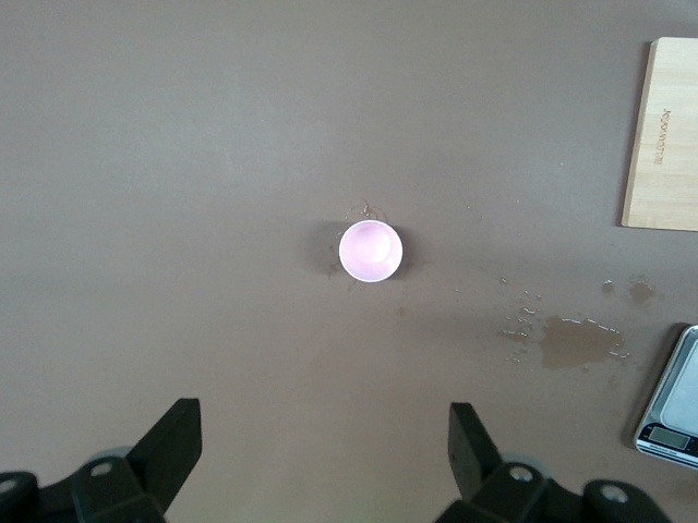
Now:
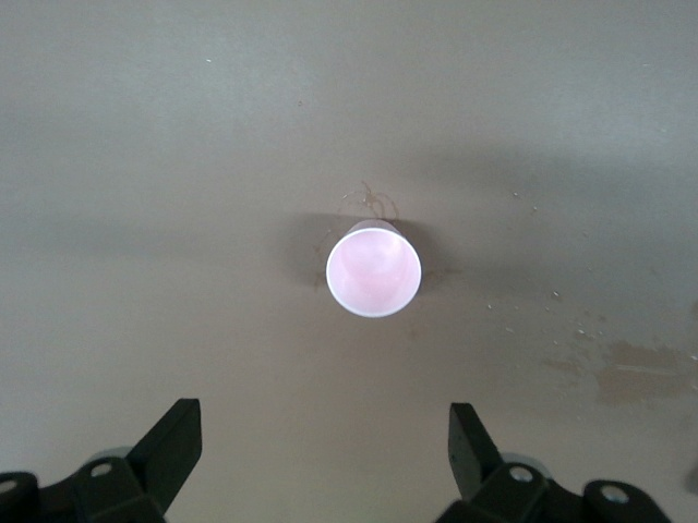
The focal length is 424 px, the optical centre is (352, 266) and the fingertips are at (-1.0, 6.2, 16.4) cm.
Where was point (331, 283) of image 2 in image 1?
[340, 269]
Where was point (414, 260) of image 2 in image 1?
[400, 245]
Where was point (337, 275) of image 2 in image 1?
[345, 257]
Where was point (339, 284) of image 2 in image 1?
[347, 263]
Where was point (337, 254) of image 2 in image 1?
[344, 241]
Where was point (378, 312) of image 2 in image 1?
[374, 279]
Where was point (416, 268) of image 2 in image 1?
[401, 249]
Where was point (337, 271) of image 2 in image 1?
[345, 255]
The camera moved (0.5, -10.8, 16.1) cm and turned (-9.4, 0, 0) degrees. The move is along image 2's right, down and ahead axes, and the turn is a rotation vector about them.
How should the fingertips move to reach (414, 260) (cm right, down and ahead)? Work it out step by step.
Same point in image 1: (400, 245)
Lens distortion: small
Corrected for the turn = (400, 245) rotated by (9.4, 0, 0) degrees = (401, 174)
Disparity in y = 174 - 260 = -86 px
Pixels from centre = 174 - 266 = -92 px
Depth = (focal length * move down - pixels from centre * move ahead) / disparity = (424 * (-10.8) - (-92) * 16.1) / (-86) = (-4579.2 - (-1481.2)) / (-86) = -3098 / (-86) = 36.0 cm
Right of the camera = (x - centre x) * depth / focal length = (414 - 352) * 36.0 / 424 = 5.3 cm
Down from the camera = (y - centre y) * depth / focal length = (260 - 266) * 36.0 / 424 = -0.5 cm
Offset = (right, down, depth) - fingertips = (5.3, -0.5, 36.0) - (-1.0, 6.2, 16.4) = (6.3, -6.7, 19.6) cm
Between the fingers? no
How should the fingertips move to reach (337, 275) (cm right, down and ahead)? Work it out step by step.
Same point in image 1: (345, 257)
Lens distortion: small
Corrected for the turn = (345, 257) rotated by (9.4, 0, 0) degrees = (345, 187)
Disparity in y = 187 - 275 = -88 px
Pixels from centre = 187 - 266 = -79 px
Depth = (focal length * move down - pixels from centre * move ahead) / disparity = (424 * (-10.8) - (-79) * 16.1) / (-88) = (-4579.2 - (-1271.9)) / (-88) = -3307.3 / (-88) = 37.6 cm
Right of the camera = (x - centre x) * depth / focal length = (337 - 352) * 37.6 / 424 = -1.3 cm
Down from the camera = (y - centre y) * depth / focal length = (275 - 266) * 37.6 / 424 = 0.8 cm
Offset = (right, down, depth) - fingertips = (-1.3, 0.8, 37.6) - (-1.0, 6.2, 16.4) = (-0.3, -5.4, 21.2) cm
Between the fingers? no
